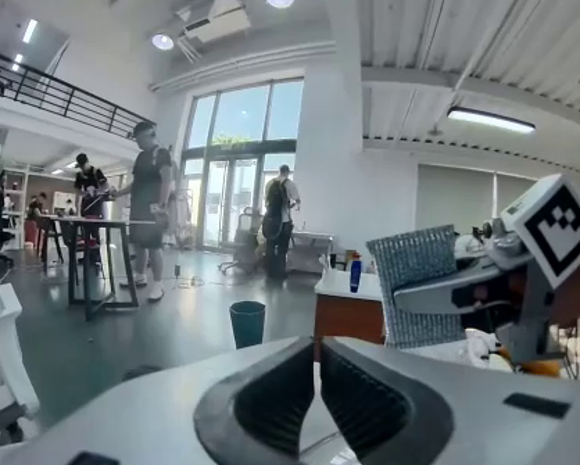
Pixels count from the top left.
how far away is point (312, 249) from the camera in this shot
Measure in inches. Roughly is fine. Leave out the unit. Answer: 138
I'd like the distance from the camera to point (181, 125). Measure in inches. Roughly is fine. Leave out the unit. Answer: 188
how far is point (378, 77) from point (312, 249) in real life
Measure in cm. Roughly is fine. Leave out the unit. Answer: 264
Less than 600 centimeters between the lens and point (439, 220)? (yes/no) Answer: yes
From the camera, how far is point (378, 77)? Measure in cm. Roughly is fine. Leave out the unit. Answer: 177
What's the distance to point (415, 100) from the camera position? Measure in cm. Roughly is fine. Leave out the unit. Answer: 212
